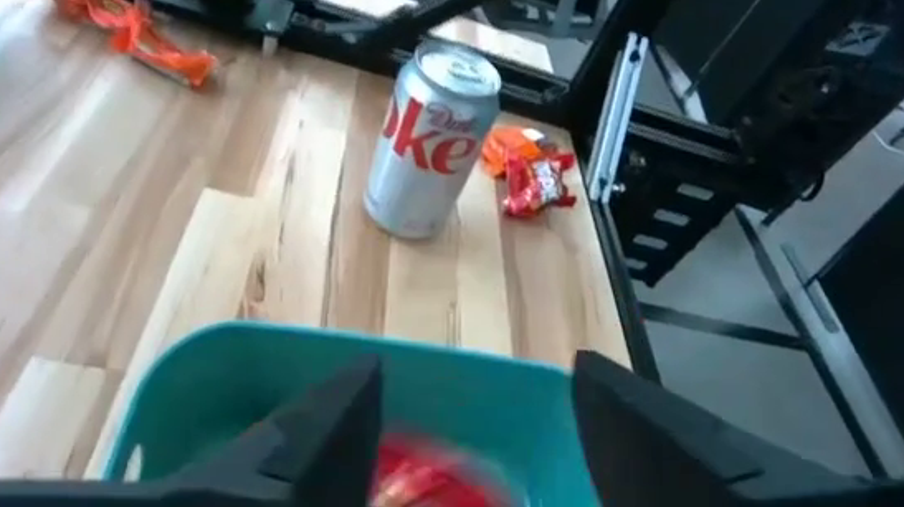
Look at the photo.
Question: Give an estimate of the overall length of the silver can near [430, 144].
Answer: roughly 5.2 in

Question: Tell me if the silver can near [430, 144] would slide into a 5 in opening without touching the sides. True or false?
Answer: true

